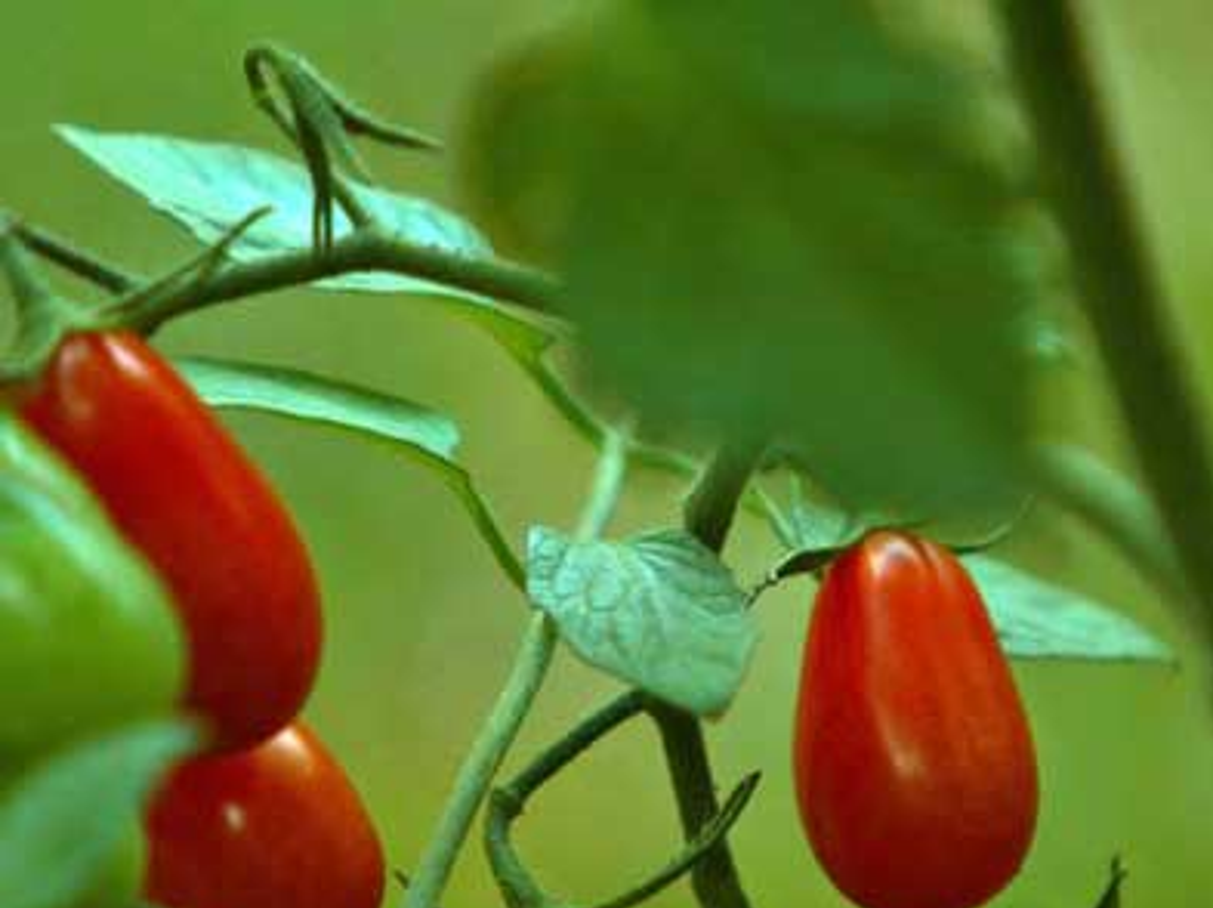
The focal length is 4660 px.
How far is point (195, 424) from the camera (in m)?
0.449
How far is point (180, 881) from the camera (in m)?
0.478
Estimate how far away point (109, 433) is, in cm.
44.5
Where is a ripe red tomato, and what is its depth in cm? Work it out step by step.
Pixel: (192, 526)
Opposite edges: (81, 335), (297, 711)
Size in the image = √((297 - 81)² + (711 - 335)²) = 434 px
Physical size ≈ 4.2 cm
Depth = focal length × physical size / size in the image = 4660 × 4.2 / 434 = 45.1 cm
